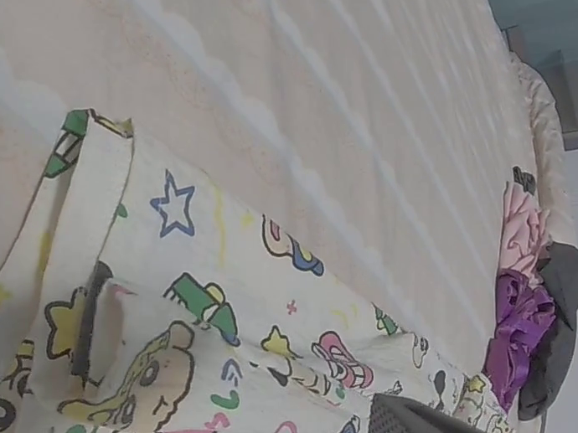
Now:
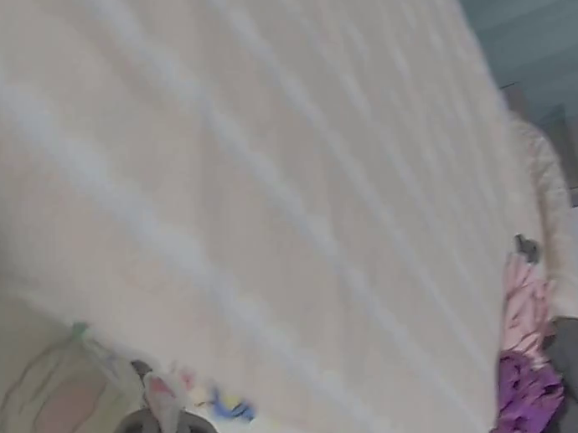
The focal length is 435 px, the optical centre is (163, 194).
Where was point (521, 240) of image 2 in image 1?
[518, 172]
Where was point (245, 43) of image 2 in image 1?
out of view
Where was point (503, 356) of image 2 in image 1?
[502, 273]
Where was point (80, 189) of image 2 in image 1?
[184, 58]
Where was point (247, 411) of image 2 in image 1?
[317, 267]
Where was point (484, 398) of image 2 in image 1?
[486, 307]
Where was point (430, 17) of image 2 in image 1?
out of view
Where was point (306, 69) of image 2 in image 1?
out of view
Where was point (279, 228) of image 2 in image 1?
[329, 115]
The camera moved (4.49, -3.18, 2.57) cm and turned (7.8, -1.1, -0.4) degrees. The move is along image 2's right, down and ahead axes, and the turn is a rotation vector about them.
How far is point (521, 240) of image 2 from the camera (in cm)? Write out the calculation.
Match in image 1: (518, 172)
Lens distortion: too large to triangulate
Depth ≈ 73.5 cm
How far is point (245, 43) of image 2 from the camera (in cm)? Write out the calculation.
Match in image 1: out of view, so can't triangulate
Depth ≈ 26.3 cm
